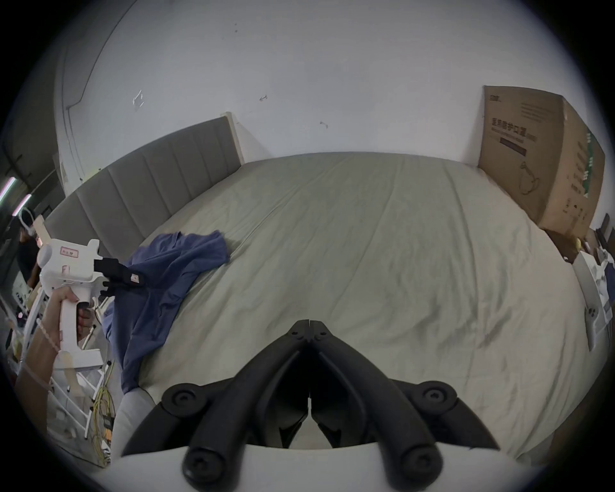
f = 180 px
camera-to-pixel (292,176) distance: 695 millimetres
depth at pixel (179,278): 333 millimetres
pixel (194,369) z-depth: 196 millimetres
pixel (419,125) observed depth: 687 millimetres
